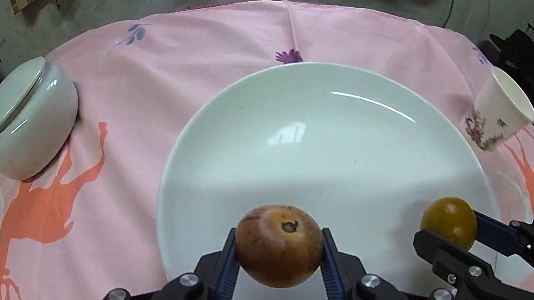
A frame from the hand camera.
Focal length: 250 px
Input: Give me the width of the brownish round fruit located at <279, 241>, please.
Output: 3.8 centimetres
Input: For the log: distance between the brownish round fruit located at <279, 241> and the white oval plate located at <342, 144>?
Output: 12.5 centimetres
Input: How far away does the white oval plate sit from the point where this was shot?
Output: 19.9 centimetres
